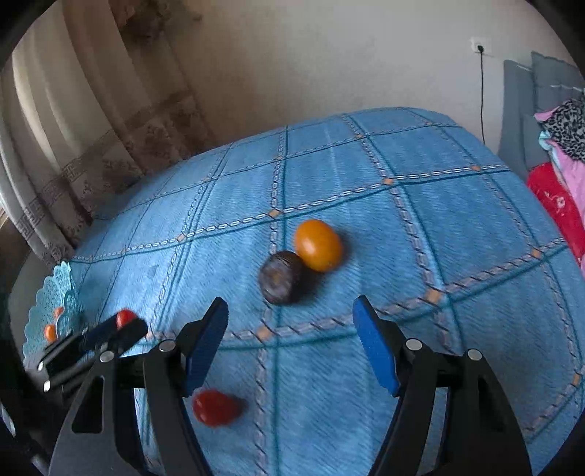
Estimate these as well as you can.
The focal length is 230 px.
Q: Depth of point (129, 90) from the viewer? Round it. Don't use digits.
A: Forty-seven centimetres.
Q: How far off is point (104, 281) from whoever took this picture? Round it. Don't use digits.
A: Twenty-five centimetres.
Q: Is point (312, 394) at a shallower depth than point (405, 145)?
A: Yes.
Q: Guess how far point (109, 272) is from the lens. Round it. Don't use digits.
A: Twenty-six centimetres.
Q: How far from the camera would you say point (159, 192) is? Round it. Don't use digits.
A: Thirty-eight centimetres.
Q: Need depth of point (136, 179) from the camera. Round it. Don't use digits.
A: Fifty-five centimetres.
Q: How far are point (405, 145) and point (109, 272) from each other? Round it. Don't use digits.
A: Forty-seven centimetres.
